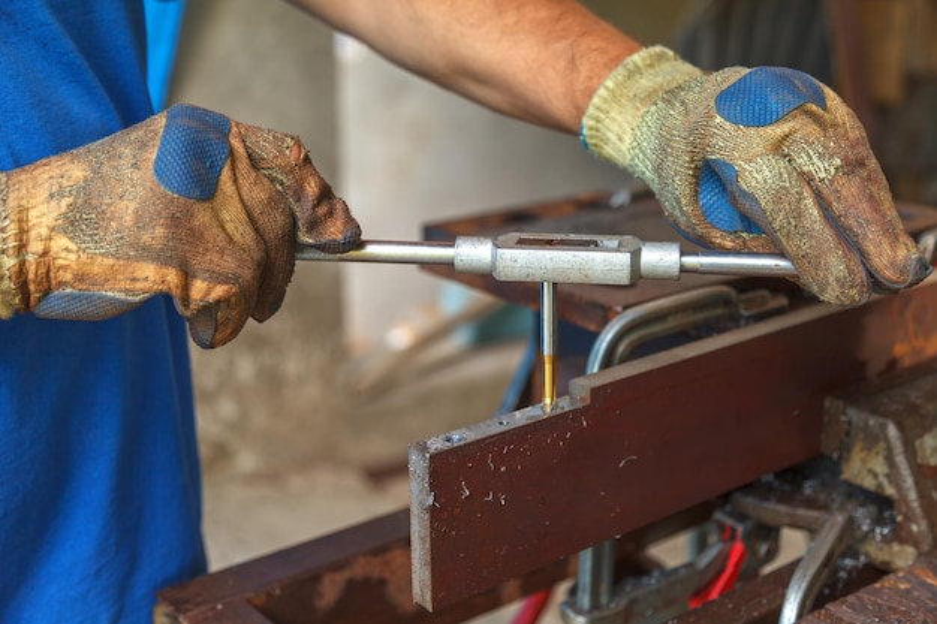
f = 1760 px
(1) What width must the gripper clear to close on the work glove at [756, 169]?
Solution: 0.094 m
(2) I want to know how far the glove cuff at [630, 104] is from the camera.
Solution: 0.953 m
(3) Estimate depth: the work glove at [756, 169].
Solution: 0.845 m
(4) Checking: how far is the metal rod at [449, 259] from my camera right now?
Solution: 0.842 m
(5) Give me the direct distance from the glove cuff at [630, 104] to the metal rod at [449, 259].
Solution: 0.172 m
